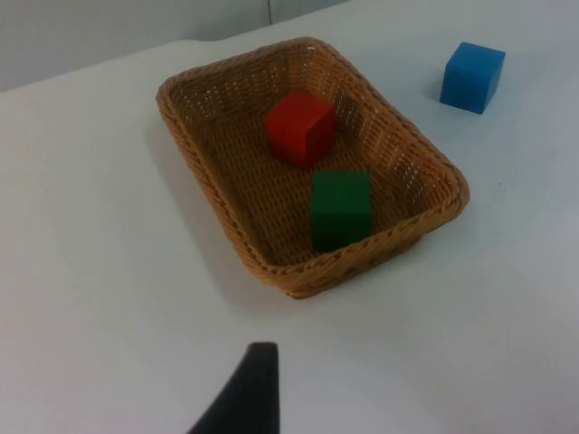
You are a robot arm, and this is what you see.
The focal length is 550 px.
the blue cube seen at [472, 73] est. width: 0.055m
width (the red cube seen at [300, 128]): 0.073m
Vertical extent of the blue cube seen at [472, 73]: 0.051m
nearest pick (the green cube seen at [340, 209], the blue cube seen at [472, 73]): the green cube
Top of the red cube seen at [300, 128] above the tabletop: 0.063m
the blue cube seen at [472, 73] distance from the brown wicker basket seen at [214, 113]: 0.273m
